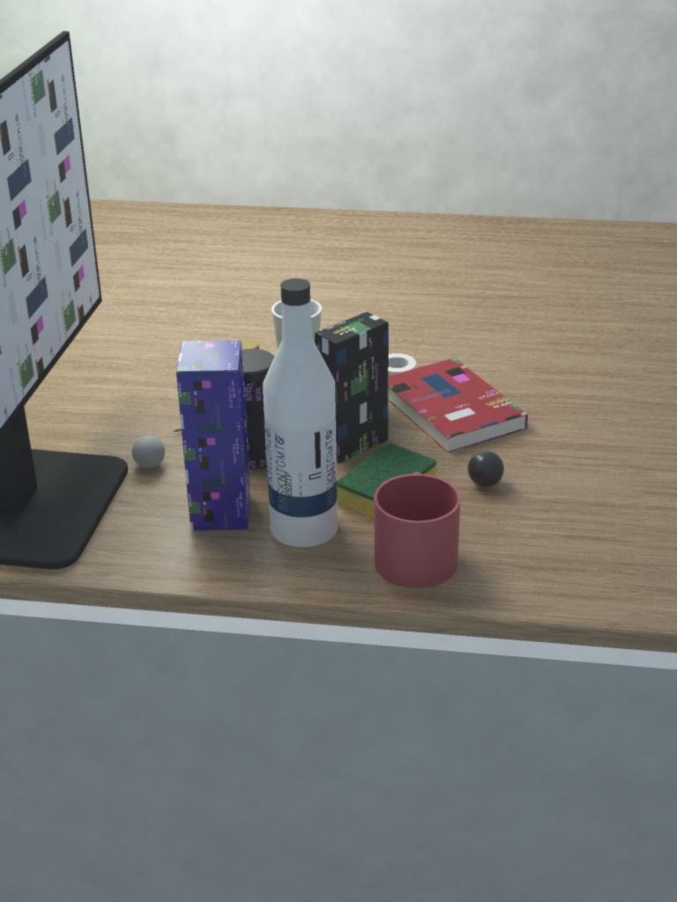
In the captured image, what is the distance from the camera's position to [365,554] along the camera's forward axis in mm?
1470

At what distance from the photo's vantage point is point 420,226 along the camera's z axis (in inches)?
88.07

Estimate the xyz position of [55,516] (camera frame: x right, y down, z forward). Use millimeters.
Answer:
(-322, 75, 1523)

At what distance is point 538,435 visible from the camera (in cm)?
167.3

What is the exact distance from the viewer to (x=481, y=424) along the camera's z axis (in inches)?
65.23

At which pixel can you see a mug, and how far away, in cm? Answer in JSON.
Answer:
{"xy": [416, 541], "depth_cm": 138.6}

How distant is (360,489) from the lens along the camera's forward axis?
59.96 inches

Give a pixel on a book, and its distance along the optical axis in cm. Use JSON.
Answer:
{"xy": [454, 405], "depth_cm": 169.6}

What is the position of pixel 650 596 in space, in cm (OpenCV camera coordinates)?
(32.6, 15.2, 140.0)

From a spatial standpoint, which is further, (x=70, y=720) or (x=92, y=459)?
(x=92, y=459)

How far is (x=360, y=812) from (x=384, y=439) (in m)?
0.573

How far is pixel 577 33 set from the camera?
209.3 centimetres

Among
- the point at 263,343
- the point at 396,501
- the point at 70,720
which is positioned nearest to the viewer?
the point at 70,720

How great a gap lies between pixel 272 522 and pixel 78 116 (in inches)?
21.05

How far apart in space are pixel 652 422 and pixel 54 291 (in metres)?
0.755

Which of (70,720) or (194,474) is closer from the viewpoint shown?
(70,720)

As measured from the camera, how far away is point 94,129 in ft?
7.525

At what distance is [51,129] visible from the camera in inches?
59.07

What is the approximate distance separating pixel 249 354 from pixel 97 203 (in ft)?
2.921
